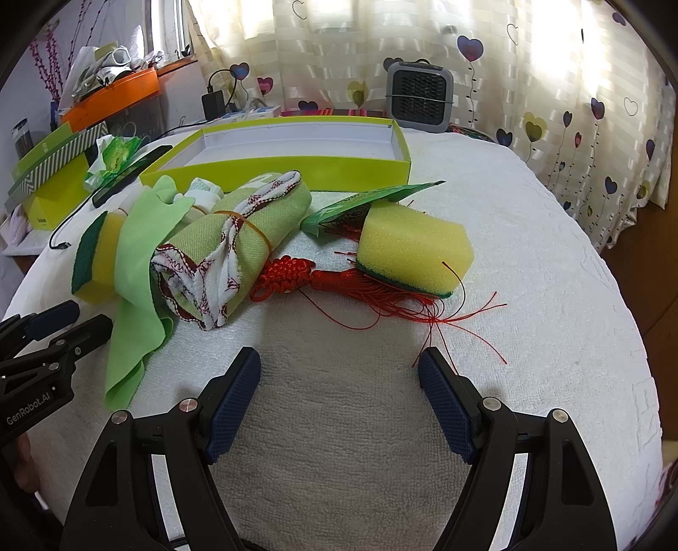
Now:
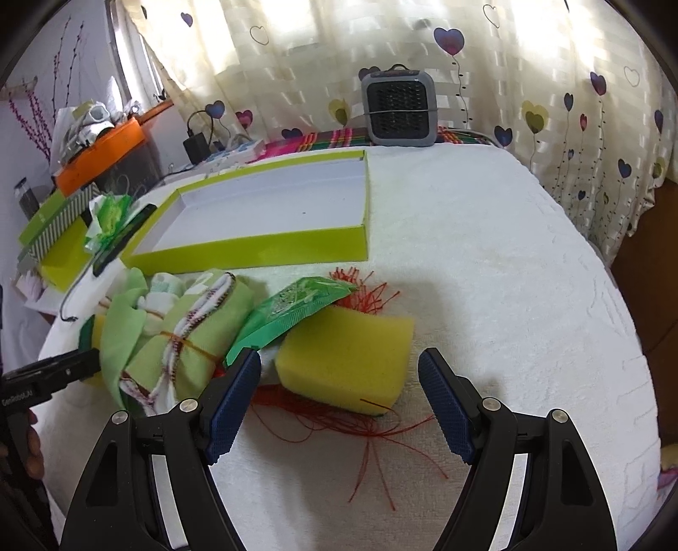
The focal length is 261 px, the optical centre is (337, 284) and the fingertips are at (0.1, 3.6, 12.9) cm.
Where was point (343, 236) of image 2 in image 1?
[390, 168]
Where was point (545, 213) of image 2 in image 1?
[541, 196]
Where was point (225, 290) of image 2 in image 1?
[294, 182]
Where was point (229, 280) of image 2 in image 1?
[298, 175]
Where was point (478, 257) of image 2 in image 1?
[492, 211]
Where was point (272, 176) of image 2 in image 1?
[303, 129]
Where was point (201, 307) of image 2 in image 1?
[266, 193]
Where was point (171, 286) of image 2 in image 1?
[214, 189]
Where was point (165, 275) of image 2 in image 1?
[205, 181]
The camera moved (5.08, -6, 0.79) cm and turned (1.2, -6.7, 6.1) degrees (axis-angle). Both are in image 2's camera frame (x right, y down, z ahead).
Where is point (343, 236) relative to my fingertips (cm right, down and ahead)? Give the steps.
Same point in image 1: (390, 168)
Lens distortion: too large to triangulate
Depth ≈ 17.9 cm
Right of the camera = (x − centre x) × depth / focal length = (343 − 337) × 17.9 / 261 = 0.4 cm
Down from the camera = (y − centre y) × depth / focal length = (236 − 284) × 17.9 / 261 = -3.3 cm
From the fingertips = (right, down, depth) − fingertips = (0.4, -3.3, 17.9) − (0.1, 3.6, 12.9) = (0.3, -6.9, 5.0) cm
Between the fingers? no
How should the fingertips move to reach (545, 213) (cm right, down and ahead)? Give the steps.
Same point in image 1: (541, 196)
Lens distortion: too large to triangulate
Depth ≈ 20.7 cm
Right of the camera ≈ 22.4 cm
Down from the camera ≈ -7.6 cm
From the fingertips = (right, down, depth) − fingertips = (22.4, -7.6, 20.7) − (0.1, 3.6, 12.9) = (22.3, -11.2, 7.8) cm
Between the fingers? no
